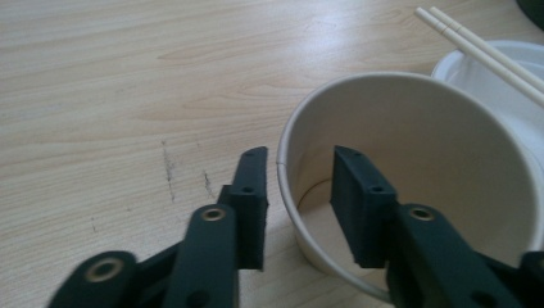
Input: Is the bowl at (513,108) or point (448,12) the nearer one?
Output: It looks like the bowl at (513,108) is nearer.
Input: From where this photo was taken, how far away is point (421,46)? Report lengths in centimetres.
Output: 24.4 cm from the camera.
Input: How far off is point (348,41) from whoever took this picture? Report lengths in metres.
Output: It's roughly 0.241 m from the lens.
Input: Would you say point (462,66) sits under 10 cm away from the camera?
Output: No.
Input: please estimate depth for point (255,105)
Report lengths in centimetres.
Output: Its depth is about 19.8 cm.
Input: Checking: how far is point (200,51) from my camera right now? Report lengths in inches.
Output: Around 8.8 in.
